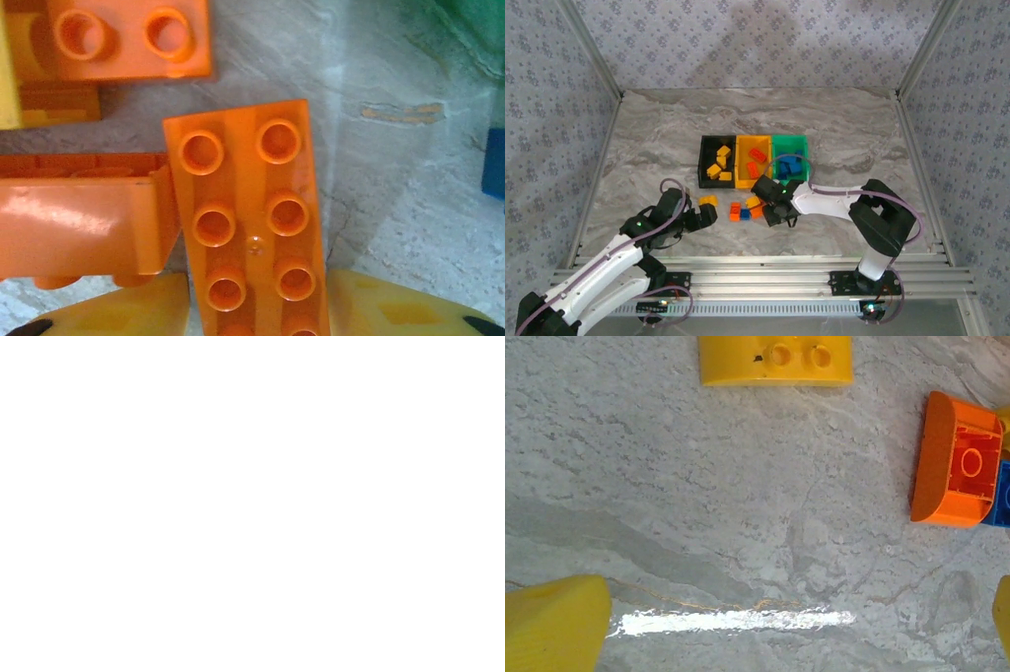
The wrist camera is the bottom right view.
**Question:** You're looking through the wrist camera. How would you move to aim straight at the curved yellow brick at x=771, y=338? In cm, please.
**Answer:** Correction is 1.1 centimetres to the left and 4.9 centimetres up.

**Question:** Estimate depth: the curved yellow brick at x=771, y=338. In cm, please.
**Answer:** The depth is 13.8 centimetres.

